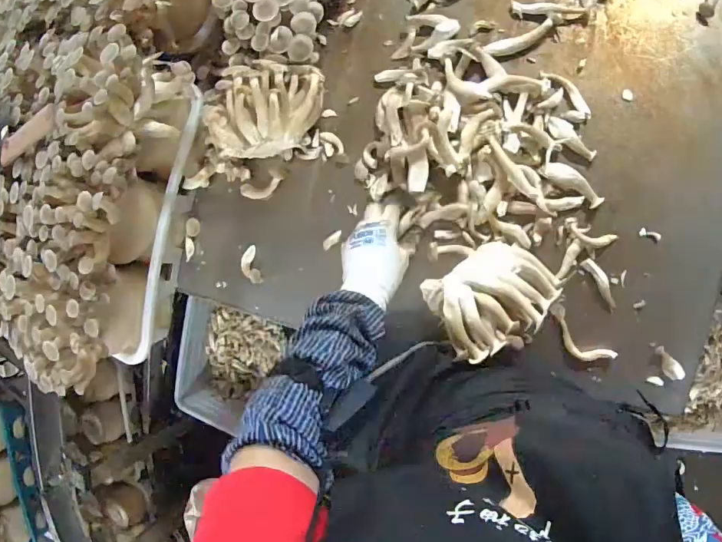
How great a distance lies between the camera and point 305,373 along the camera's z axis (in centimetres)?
46.5

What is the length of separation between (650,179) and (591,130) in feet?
0.36

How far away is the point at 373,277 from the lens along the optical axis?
22.96 inches

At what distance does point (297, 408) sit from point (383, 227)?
0.26 metres

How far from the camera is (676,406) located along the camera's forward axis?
562 millimetres

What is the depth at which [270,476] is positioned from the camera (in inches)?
13.71

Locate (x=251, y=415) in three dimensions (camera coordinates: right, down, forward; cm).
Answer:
(-10.4, 12.7, 40.6)

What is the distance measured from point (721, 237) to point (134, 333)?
94.9cm

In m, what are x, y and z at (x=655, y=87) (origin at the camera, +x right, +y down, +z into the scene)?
(0.412, -0.277, 0.547)

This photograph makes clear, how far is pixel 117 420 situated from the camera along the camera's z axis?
1379mm

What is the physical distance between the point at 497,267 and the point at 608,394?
256mm

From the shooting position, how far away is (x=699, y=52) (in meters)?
0.52

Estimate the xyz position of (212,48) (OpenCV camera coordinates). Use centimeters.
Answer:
(-26.4, -35.9, 68.9)

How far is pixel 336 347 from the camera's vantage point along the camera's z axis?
49.3 centimetres

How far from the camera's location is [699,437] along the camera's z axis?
45.15 inches

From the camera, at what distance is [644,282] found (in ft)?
1.87
